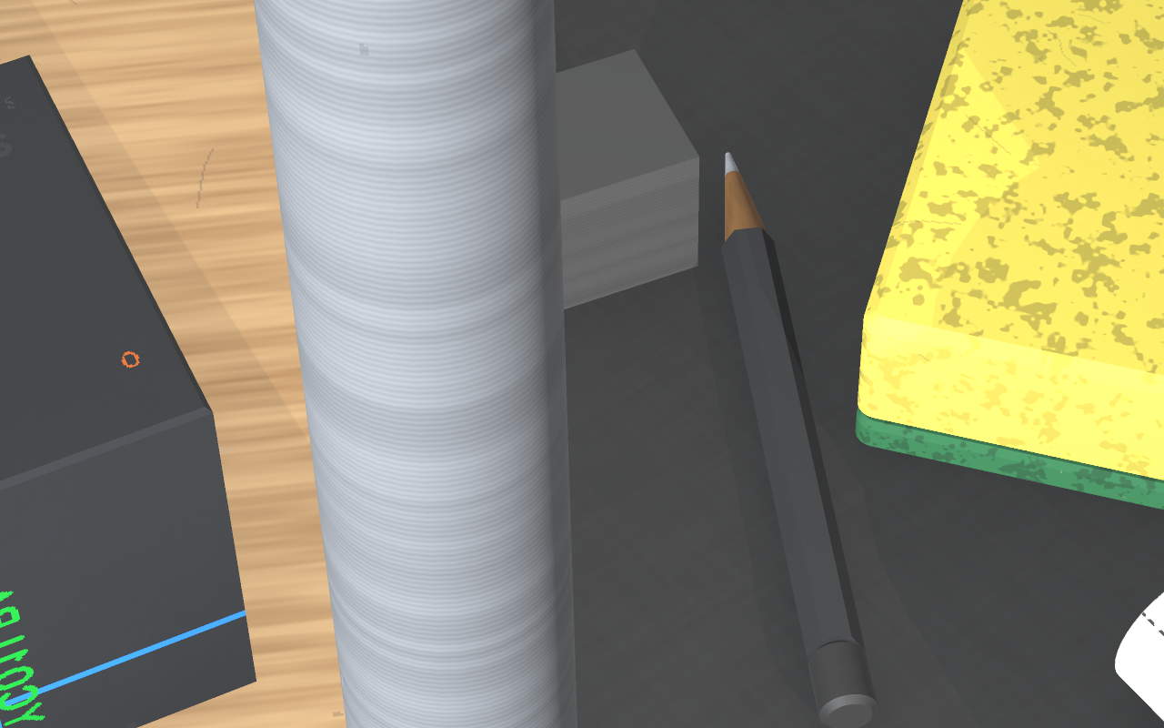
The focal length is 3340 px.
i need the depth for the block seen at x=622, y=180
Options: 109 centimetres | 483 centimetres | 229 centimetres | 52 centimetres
52 centimetres
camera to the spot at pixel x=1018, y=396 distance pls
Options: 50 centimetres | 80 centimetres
50 centimetres
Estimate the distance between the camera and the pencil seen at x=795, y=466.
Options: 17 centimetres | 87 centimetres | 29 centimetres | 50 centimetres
50 centimetres
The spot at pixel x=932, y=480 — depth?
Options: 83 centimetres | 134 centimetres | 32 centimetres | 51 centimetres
51 centimetres
